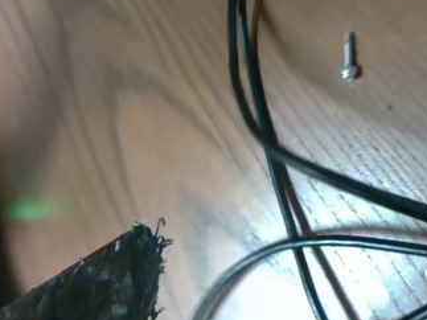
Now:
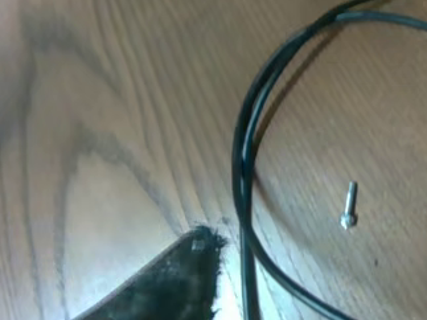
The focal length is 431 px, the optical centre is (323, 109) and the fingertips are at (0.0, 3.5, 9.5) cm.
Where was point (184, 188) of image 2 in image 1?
[201, 92]
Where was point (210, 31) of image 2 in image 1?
out of view
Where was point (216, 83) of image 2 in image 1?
out of view
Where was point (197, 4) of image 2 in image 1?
out of view
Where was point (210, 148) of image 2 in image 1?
[213, 47]
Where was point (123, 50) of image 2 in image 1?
out of view
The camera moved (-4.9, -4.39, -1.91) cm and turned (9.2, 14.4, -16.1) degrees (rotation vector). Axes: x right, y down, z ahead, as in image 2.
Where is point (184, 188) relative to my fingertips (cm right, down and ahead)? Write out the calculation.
Match in image 1: (201, 92)
Lens distortion: small
With the camera's turn undone = (201, 92) rotated by (-9.2, -14.4, 16.1) degrees = (74, 109)
Disparity in x = 74 − 184 = -110 px
Pixels from centre = 74 − 323 = -249 px
Depth = (focal length × move right − pixels from centre × move ahead) ÷ disparity = (431 × (-4.9) − (-249) × (-1.91)) ÷ (-110) = (-2111.9 − 475.59) ÷ (-110) = -2587.49 ÷ (-110) = 23.5 cm
Right of the camera ≈ -7.7 cm
Down from the camera ≈ 4.4 cm
From the fingertips = (right, down, depth) − fingertips = (-7.7, 4.4, 23.5) − (0.0, 3.5, 9.5) = (-7.7, 0.9, 14.0) cm
Would closing now pinch that exact spot? no
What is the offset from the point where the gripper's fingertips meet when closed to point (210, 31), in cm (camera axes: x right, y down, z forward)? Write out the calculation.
Match in image 1: out of view, so can't triangulate
Depth by eye ≈ 26.7 cm
Right of the camera = (x − centre x) × depth ÷ focal length = (210 − 323) × 26.7 ÷ 431 = -7.0 cm
Down from the camera = (y − centre y) × depth ÷ focal length = (31 − 109) × 26.7 ÷ 431 = -4.8 cm
From the fingertips = (right, down, depth) − fingertips = (-7.0, -4.8, 26.7) − (0.0, 3.5, 9.5) = (-7.0, -8.3, 17.2) cm
Would closing now pinch that exact spot? no
